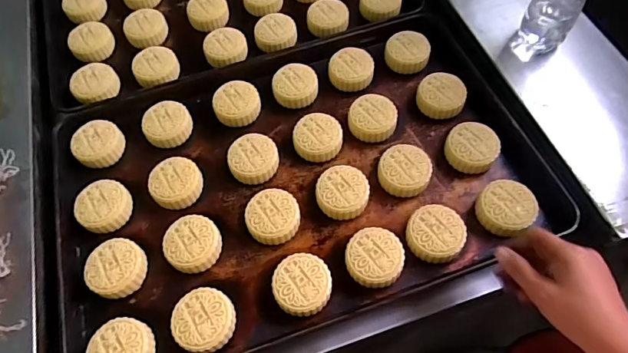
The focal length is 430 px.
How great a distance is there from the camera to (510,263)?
1.361 ft

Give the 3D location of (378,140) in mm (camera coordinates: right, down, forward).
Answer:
(88, -49, 590)

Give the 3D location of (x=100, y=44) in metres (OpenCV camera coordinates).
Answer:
(-0.343, -0.213, 0.689)

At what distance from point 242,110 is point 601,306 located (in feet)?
1.53

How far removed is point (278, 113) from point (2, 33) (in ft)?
1.56

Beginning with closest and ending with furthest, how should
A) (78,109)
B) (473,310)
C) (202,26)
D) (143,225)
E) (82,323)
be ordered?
(82,323), (143,225), (78,109), (202,26), (473,310)

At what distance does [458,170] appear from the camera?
0.56m

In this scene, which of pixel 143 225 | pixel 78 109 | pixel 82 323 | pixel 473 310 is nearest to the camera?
pixel 82 323

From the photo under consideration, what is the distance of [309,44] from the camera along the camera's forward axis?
25.99 inches

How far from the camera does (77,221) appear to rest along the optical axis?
21.63 inches

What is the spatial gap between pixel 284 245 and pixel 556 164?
0.35m

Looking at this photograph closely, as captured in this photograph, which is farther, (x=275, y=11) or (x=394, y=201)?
(x=275, y=11)

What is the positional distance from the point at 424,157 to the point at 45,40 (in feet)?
2.05

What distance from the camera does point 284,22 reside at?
0.68 m

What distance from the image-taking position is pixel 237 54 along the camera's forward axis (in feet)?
2.20

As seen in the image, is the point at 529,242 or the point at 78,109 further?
the point at 78,109

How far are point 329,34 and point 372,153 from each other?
22.9 centimetres

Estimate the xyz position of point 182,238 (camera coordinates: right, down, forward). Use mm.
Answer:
(-157, 73, 510)

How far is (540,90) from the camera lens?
3.856 feet

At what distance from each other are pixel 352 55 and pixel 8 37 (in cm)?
55.4

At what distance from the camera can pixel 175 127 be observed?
0.60 m

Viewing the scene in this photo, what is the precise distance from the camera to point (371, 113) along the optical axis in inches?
23.15
